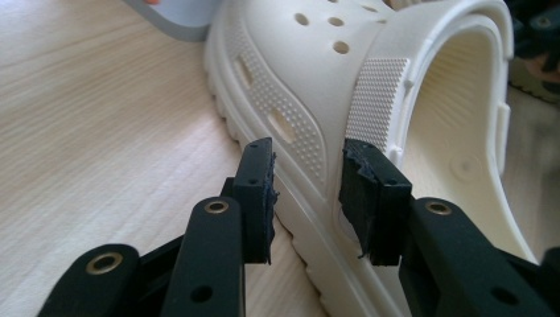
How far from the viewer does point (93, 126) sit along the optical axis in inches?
5.61

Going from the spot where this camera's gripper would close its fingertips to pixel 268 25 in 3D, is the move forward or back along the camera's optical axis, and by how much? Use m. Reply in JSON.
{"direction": "forward", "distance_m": 0.023}

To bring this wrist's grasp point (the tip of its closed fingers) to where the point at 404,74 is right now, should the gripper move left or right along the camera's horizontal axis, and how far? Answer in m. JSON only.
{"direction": "right", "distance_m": 0.032}

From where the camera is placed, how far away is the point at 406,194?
72 mm

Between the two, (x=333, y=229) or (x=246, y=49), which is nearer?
(x=333, y=229)

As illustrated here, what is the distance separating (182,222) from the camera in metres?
0.138

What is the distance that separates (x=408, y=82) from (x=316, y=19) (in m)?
0.066

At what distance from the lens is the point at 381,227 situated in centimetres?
7.6

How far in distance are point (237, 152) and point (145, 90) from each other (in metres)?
0.062

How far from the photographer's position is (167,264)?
6.8 cm

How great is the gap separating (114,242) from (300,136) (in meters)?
0.094

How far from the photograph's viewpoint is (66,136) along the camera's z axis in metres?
0.136

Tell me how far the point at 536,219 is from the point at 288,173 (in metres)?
0.232

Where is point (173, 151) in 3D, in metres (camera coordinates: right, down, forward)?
(-0.056, -0.004, 0.151)

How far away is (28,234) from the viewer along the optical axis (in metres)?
0.116

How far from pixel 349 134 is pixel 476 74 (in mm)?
89

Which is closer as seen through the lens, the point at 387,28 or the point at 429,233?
the point at 429,233

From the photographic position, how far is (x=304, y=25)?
135 mm

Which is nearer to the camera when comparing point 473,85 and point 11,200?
point 11,200

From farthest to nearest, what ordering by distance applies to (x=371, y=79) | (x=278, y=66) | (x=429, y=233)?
1. (x=278, y=66)
2. (x=371, y=79)
3. (x=429, y=233)

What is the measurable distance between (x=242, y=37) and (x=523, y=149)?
280 mm

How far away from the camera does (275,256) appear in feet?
0.478

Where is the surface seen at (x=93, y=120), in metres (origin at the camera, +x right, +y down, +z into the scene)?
(-0.094, -0.019, 0.144)

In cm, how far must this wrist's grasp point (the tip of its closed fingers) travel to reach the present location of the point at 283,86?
3.8

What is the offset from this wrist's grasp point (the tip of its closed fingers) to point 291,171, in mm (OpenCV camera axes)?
(-5, 3, 16)

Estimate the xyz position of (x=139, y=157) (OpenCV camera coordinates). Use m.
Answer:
(-0.071, 0.000, 0.144)

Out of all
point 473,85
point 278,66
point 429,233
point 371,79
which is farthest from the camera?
point 473,85
